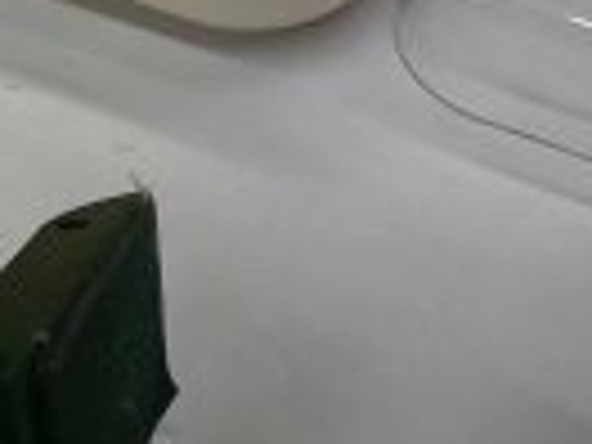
sensor-to-spot at <280, 100> distance (cm):
15
the spot at <141, 271> or the spot at <459, 159> in front:
spot at <141, 271>
the spot at <441, 82> depth (cm):
15
camera depth of the spot at <69, 392> (cm):
7
